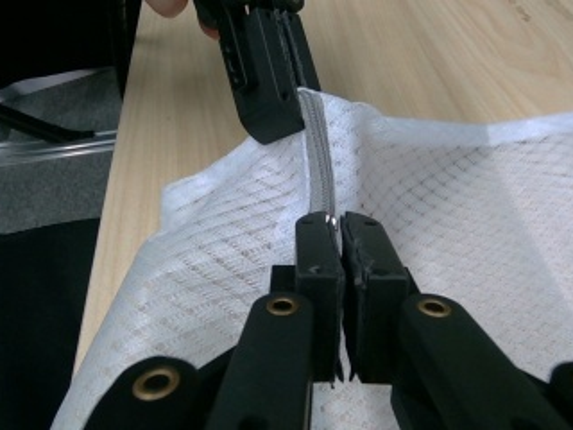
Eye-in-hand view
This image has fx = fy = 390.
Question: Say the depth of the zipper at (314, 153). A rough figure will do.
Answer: I'd estimate 13 cm.

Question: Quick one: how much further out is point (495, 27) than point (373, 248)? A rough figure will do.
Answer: Just about 17 cm.

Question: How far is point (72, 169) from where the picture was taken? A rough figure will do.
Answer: I'd say 113 cm.

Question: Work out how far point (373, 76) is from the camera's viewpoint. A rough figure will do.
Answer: It's roughly 24 cm from the lens.

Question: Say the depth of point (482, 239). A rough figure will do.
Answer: It's roughly 16 cm from the lens.

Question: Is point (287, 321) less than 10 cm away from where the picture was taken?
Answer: yes

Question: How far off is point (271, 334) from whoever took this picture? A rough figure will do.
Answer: Roughly 6 cm from the viewpoint.

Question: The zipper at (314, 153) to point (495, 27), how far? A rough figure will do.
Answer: About 21 cm, straight-line.

